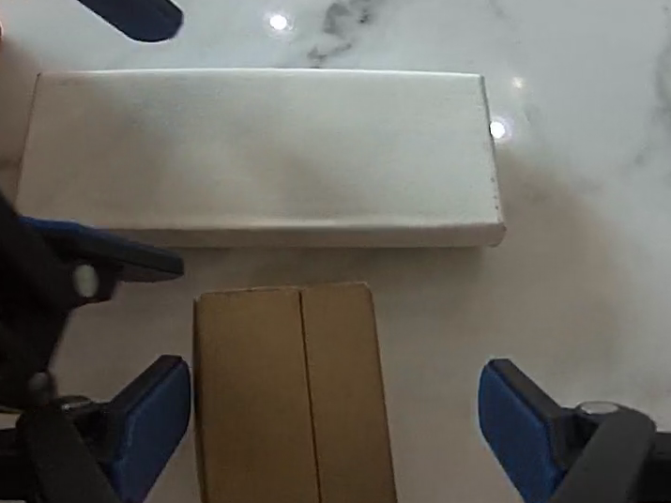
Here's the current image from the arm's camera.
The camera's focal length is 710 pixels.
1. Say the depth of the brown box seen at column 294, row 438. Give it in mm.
Around 133 millimetres.
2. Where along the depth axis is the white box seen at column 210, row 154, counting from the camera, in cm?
I'd say 21.6 centimetres.
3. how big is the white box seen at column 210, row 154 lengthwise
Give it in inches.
around 6.0 inches
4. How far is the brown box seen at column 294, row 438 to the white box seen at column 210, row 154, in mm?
Roughly 108 millimetres in a straight line.
